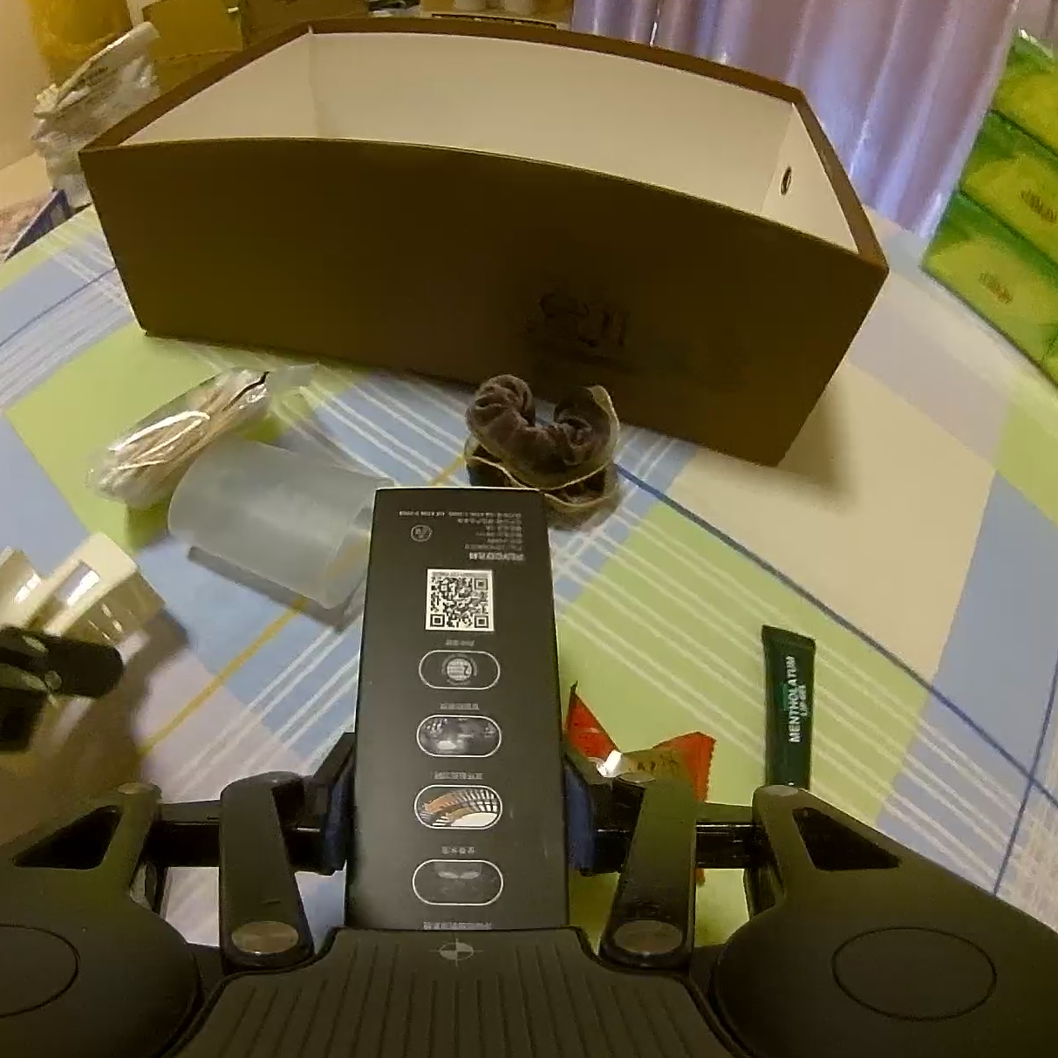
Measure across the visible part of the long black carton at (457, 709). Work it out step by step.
True size: about 3.8 cm
Opposite edges: (358, 709), (558, 709)
Size in pixels = 558 - 358 = 200 px
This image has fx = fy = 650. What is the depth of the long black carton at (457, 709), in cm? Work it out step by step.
Distance = focal length * true size / size in pixels = 650 * 3.8 / 200 = 12.3 cm
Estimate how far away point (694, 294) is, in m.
0.21
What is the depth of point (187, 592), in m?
0.24
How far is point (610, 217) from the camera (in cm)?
19.4
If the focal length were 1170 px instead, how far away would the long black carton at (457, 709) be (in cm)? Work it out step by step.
Distance = focal length * true size / size in pixels = 1170 * 3.8 / 200 = 22.2 cm
